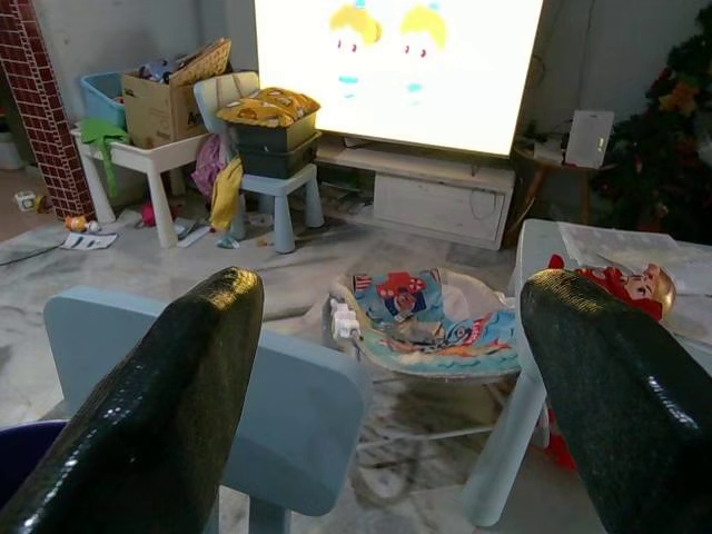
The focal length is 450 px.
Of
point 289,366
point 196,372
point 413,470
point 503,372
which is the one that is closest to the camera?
point 196,372

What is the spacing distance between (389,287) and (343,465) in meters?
0.85

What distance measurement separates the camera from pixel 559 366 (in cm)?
8.6

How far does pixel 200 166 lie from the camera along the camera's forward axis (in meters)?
1.70

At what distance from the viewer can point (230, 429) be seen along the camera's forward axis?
3.29 inches

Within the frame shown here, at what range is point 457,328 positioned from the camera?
1.08 m

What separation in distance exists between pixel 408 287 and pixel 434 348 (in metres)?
0.24

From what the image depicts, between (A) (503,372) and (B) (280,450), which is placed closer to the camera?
(B) (280,450)

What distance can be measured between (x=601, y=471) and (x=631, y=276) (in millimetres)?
736

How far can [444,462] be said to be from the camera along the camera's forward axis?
0.98m

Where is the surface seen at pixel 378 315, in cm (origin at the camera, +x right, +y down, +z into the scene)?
(6.6, 15.3, 121.7)

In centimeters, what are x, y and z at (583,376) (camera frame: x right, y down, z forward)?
(3.9, 2.0, 7.7)

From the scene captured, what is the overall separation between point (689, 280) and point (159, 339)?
0.97 m

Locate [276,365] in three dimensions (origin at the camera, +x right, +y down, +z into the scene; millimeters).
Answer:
(-68, 94, 396)

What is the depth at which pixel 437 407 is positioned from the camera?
1104 mm

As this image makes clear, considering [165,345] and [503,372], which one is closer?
[165,345]

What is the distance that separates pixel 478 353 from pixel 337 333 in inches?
11.17

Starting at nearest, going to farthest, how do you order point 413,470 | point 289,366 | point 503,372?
point 289,366
point 503,372
point 413,470

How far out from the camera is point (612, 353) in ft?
0.22

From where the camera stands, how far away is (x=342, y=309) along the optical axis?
975mm

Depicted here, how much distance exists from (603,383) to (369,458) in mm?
1000

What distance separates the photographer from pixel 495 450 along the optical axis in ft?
2.58

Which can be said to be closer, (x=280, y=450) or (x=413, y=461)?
(x=280, y=450)
